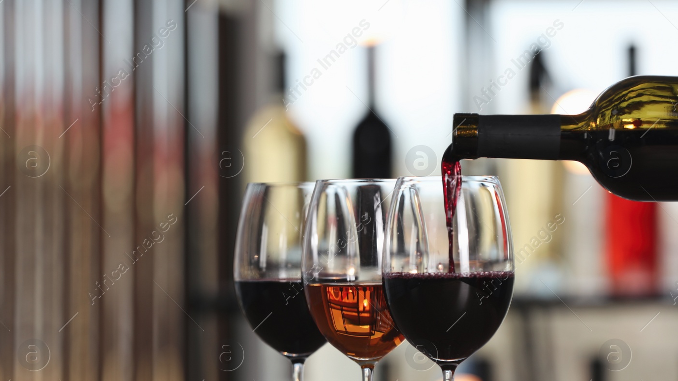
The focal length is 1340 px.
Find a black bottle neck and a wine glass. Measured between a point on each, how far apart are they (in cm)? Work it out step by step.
Black bottle neck: pixel (519, 136), depth ~ 88.6 cm
Wine glass: pixel (448, 294), depth ~ 87.7 cm
Offset across the image ~ 11.5 cm
Depth offset = 88.6 - 87.7 = 0.9 cm
Distance = sqrt(offset across the image**2 + depth offset**2) = sqrt(11.5**2 + 0.9**2) = 11.5 cm
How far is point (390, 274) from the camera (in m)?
0.882
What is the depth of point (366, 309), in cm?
92.7
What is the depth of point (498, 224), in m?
0.884
